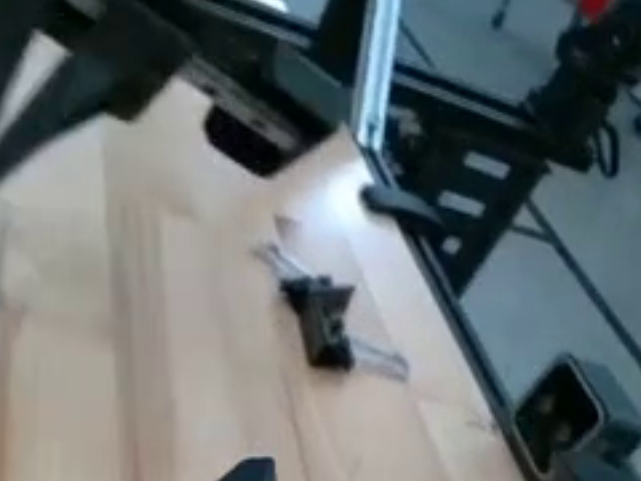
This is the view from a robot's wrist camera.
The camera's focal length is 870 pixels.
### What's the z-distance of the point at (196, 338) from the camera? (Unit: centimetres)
36.3

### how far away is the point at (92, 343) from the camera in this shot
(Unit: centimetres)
33.3

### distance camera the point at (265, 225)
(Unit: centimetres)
47.4

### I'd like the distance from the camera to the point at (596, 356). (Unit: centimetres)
250.8

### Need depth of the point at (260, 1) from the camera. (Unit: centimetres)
74.9

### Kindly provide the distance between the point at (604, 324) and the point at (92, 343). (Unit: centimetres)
259.8

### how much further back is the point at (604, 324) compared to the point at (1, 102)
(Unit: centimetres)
246.9

